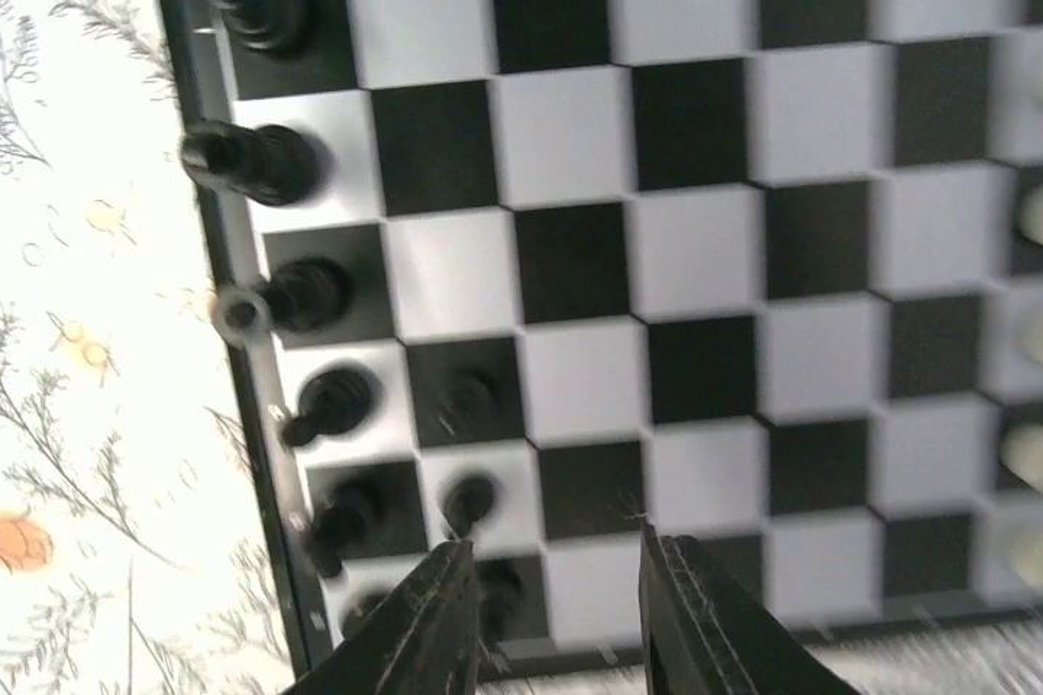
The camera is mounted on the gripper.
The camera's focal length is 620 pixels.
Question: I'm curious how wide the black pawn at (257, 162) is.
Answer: 1.6 centimetres

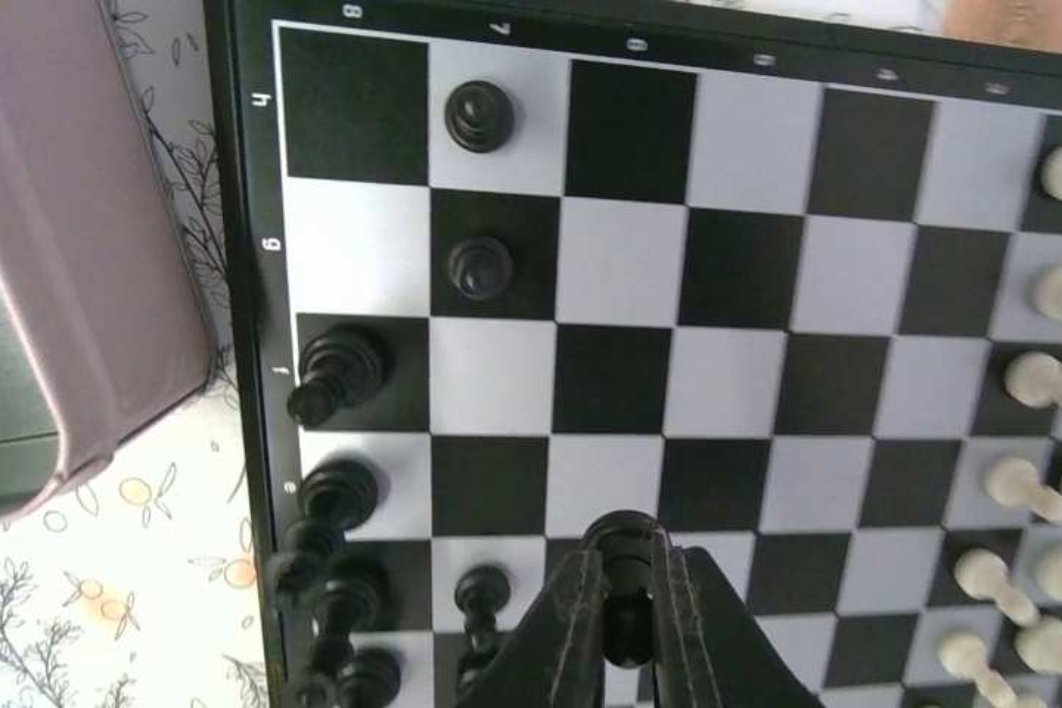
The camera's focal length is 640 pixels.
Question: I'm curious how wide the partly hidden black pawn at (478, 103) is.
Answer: 1.6 centimetres

